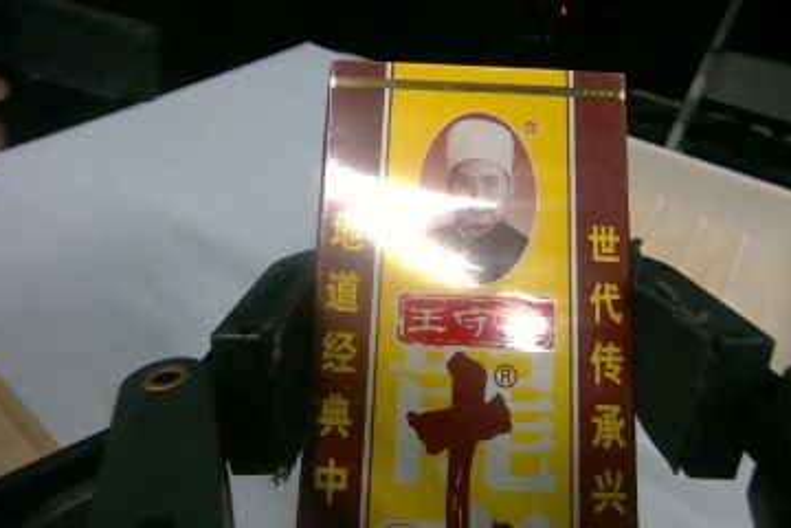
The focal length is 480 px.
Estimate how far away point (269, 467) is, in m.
0.073
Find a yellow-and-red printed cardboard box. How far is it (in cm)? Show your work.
Pixel: (473, 379)
Opposite edges: (317, 294), (629, 294)
Apparent size = 629 − 317 = 312 px
True size ≈ 5.6 cm
Distance from the camera = focal length × true size / apparent size = 480 × 5.6 / 312 = 8.6 cm
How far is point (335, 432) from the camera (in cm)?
8.2
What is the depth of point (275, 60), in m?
0.623
